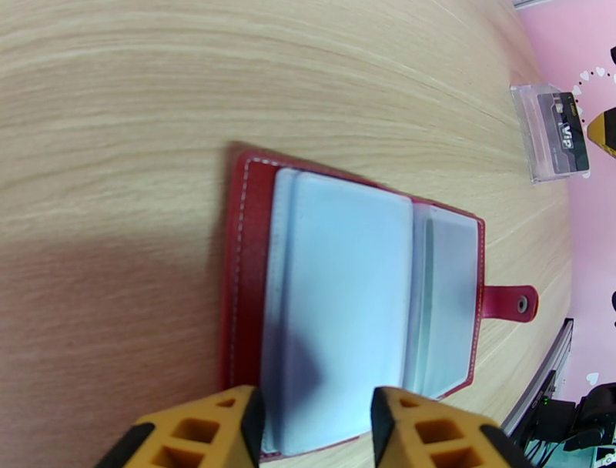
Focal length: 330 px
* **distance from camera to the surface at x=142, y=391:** 7.6 cm
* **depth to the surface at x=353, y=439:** 11.2 cm
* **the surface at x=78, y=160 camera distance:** 6.8 cm
